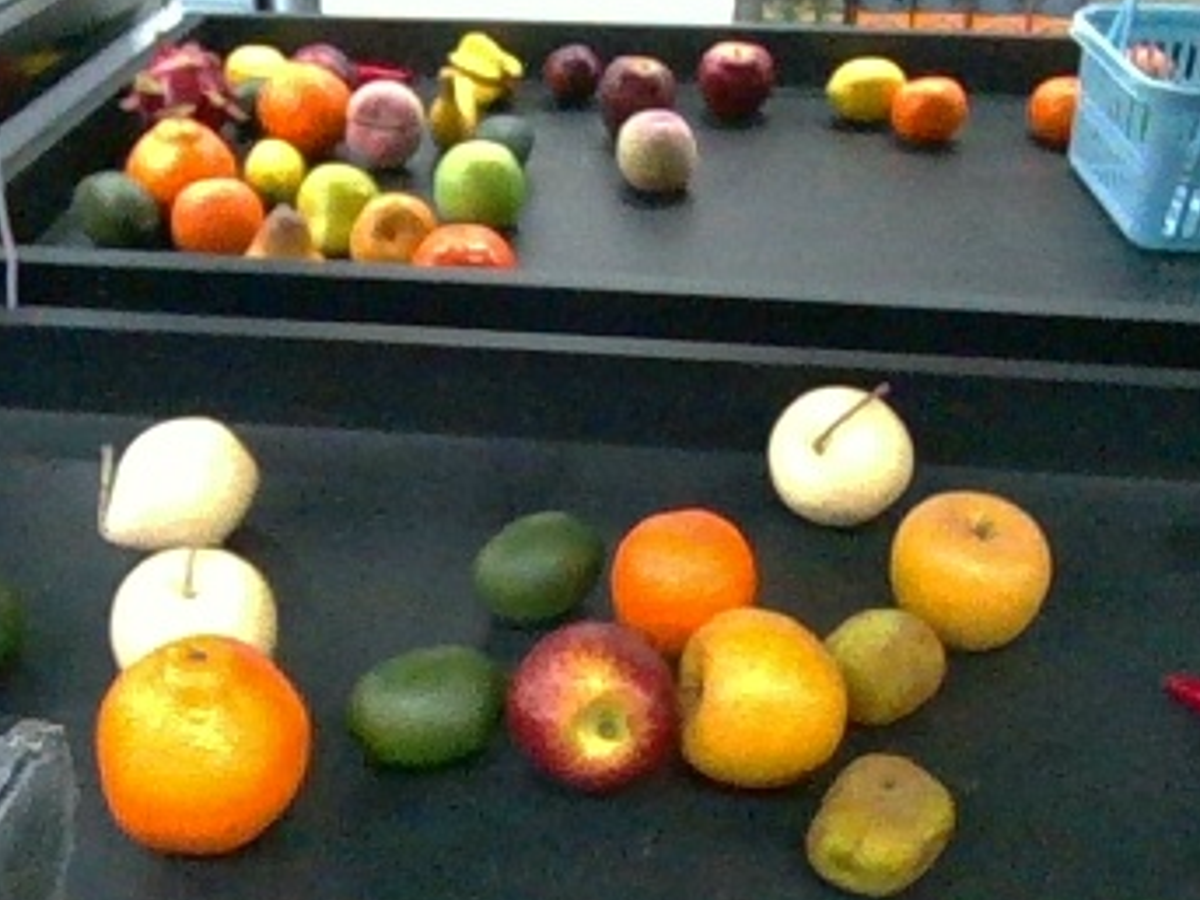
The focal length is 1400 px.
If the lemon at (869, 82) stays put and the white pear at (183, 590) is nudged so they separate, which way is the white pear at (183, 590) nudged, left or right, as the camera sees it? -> left
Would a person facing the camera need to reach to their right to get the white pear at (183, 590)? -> yes
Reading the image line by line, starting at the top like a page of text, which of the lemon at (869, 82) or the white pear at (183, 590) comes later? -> the white pear
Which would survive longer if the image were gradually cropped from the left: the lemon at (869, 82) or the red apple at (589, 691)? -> the lemon
